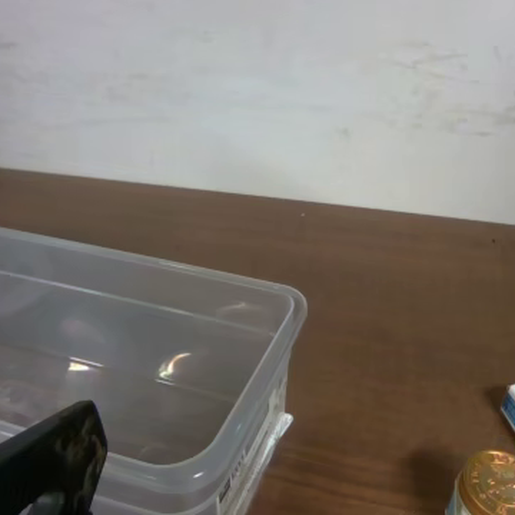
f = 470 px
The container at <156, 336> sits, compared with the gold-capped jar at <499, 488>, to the left in the photo.
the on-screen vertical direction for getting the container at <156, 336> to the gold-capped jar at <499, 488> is down
